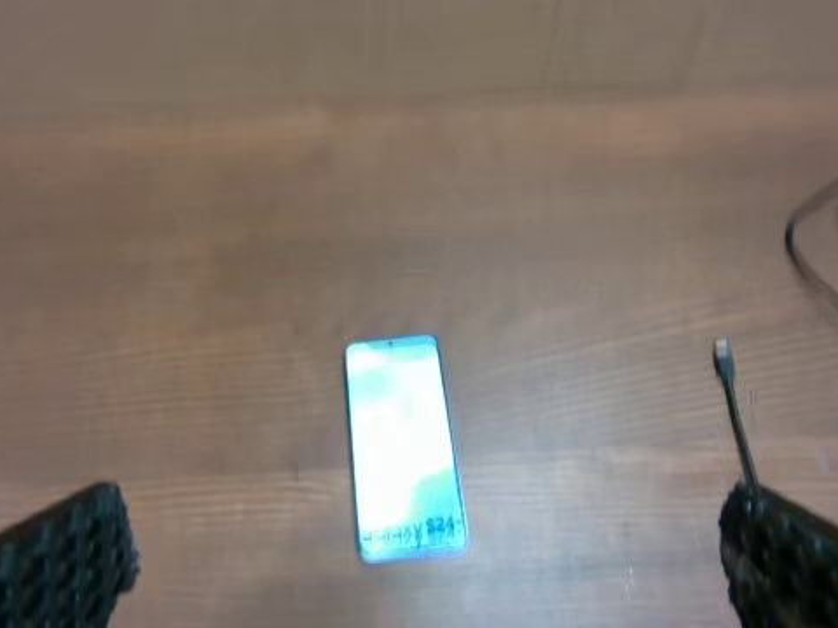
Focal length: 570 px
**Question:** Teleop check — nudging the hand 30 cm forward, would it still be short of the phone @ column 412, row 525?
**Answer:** Nope

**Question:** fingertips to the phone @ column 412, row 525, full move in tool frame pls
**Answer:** Right by 0.1 cm / down by 23.1 cm / forward by 21.7 cm

